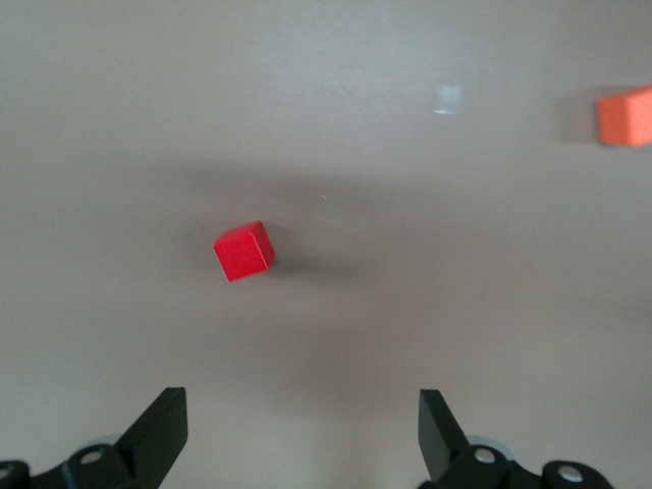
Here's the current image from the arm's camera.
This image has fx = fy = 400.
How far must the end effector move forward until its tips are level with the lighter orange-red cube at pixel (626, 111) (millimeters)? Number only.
245
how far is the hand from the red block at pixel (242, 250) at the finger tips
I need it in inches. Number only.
11.3
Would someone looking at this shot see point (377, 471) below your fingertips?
yes
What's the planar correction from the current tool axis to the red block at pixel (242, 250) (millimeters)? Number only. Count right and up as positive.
(-85, 37)
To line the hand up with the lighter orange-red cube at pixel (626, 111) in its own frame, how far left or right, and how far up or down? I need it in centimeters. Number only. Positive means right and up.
(30.7, 17.9)
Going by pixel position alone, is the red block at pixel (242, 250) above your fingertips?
yes
